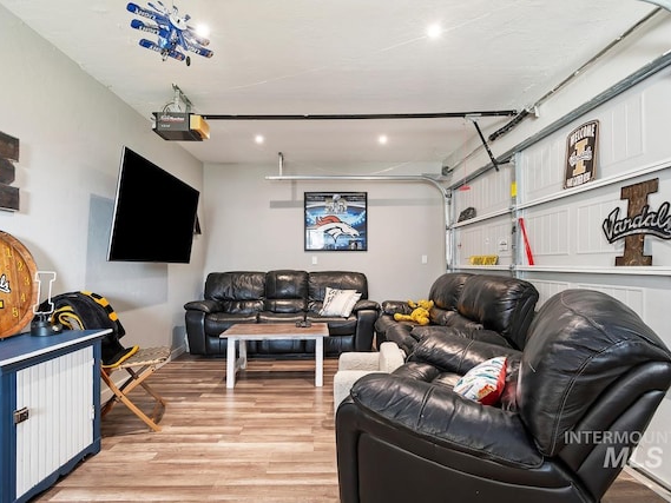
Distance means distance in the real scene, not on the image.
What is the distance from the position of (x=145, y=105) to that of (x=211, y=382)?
8.78ft

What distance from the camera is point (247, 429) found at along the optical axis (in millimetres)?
2374

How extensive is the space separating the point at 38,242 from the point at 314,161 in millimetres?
3457

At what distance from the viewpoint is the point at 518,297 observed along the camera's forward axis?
8.60ft

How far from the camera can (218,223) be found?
5168mm

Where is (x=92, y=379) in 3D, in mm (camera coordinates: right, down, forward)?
(-1428, 755, 2032)

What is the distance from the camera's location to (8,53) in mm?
2016

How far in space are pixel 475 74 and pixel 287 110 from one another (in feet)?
5.38

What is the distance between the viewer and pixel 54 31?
2.17 metres

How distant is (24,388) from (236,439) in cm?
118

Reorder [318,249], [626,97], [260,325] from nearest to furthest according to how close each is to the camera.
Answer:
[626,97], [260,325], [318,249]

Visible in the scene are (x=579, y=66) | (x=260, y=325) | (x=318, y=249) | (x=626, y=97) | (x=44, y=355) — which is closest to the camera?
(x=44, y=355)

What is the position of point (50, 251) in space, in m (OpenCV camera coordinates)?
(-1.93, 0.00, 2.34)

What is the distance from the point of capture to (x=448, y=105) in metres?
3.22

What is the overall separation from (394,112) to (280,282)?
2630 millimetres

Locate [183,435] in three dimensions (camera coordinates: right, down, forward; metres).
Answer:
(-1.01, 1.22, 2.30)

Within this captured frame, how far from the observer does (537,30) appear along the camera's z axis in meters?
2.15

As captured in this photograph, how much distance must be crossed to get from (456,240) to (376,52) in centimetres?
302

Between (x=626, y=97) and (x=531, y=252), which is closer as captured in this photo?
(x=626, y=97)

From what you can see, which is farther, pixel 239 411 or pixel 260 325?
pixel 260 325

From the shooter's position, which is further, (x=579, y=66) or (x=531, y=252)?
(x=531, y=252)

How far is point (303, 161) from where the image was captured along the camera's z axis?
16.5ft

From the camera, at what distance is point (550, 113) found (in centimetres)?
275
